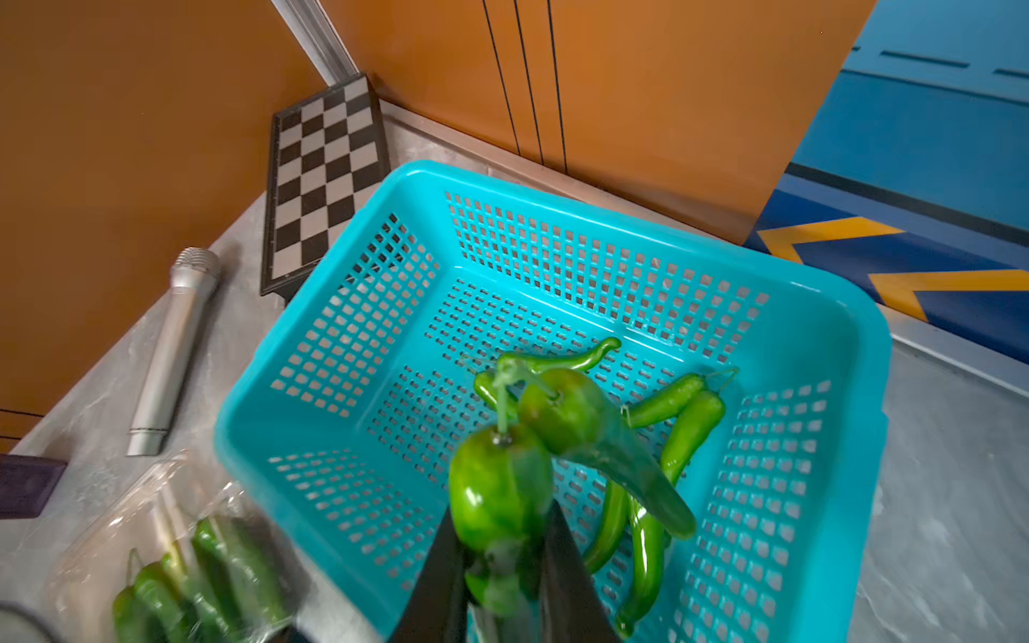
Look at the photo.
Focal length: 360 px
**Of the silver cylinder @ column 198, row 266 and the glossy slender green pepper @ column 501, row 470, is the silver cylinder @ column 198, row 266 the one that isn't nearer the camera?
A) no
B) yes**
B

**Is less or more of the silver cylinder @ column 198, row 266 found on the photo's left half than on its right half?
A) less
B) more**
B

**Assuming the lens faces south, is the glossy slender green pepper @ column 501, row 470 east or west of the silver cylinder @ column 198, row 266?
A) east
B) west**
B

